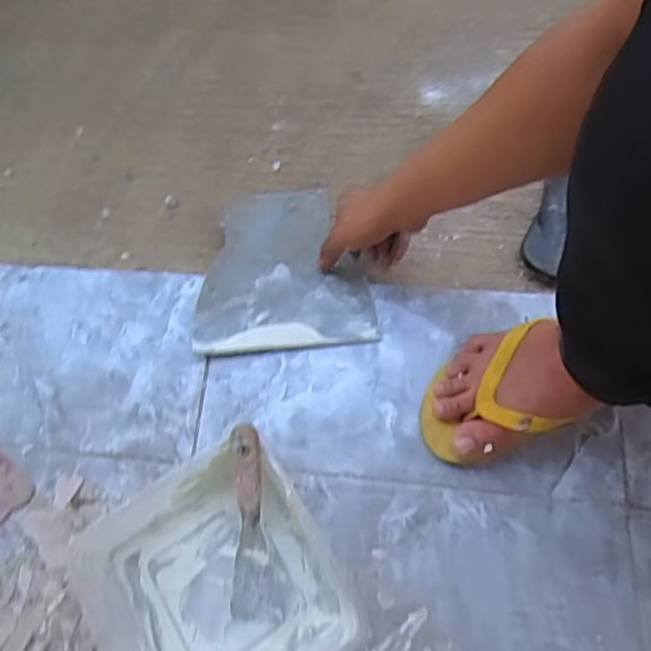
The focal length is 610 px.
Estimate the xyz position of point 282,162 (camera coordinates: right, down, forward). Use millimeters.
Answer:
(-55, -210, 771)

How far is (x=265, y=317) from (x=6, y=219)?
14.17 inches

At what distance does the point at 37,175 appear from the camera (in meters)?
0.744

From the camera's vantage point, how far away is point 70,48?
0.815 m

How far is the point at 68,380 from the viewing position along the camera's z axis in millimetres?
640

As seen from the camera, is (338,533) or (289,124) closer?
(338,533)

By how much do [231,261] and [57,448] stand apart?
26.4cm

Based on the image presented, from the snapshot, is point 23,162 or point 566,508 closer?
point 566,508

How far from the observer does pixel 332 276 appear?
0.662 meters

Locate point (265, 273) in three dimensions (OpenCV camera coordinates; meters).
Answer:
(-0.065, -0.058, 0.664)

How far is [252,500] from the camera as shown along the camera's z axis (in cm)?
53.7

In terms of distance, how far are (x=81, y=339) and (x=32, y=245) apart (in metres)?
0.157

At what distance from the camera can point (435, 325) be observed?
2.108 feet

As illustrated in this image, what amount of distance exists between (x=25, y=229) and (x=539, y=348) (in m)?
0.596

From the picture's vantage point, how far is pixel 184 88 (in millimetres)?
801

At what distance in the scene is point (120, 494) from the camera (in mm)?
594

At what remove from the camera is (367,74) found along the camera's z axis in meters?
0.804

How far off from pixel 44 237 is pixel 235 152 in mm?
261

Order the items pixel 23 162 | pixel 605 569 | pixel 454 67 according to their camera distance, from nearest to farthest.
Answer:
pixel 605 569
pixel 23 162
pixel 454 67

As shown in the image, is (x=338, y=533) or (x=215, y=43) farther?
(x=215, y=43)

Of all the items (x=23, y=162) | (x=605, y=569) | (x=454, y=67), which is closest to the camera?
(x=605, y=569)

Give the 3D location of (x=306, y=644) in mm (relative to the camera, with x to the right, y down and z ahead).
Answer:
(-18, 275, 554)

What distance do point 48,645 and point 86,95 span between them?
24.99 inches
